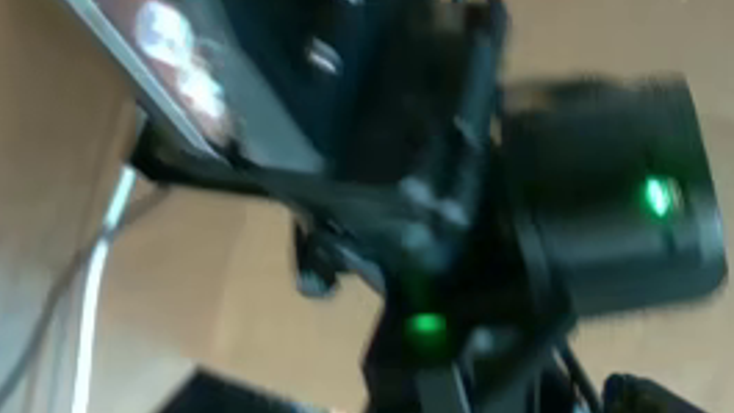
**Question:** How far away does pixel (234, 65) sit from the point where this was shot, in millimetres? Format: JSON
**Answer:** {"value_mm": 183}

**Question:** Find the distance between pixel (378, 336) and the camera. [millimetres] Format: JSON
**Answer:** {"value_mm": 306}

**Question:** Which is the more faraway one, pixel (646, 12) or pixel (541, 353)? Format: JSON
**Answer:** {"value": "pixel (646, 12)"}

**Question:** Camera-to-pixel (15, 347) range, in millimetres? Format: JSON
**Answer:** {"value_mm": 522}

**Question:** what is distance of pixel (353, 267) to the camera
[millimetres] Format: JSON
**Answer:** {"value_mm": 287}

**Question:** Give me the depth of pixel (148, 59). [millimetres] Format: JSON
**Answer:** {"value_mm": 194}

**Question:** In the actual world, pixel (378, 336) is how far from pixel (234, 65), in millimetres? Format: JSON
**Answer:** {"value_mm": 145}

